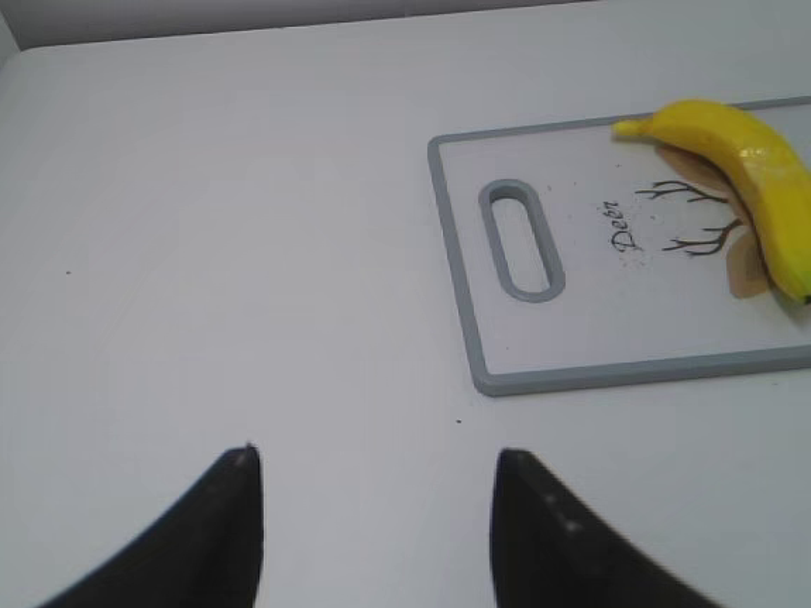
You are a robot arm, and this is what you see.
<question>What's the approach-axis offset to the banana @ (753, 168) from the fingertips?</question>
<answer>34.3 centimeters</answer>
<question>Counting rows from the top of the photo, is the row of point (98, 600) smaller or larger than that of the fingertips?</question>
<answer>larger</answer>
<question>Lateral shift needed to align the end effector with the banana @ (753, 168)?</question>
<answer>right: 24.0 centimeters</answer>
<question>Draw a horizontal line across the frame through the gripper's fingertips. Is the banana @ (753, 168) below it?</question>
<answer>no</answer>
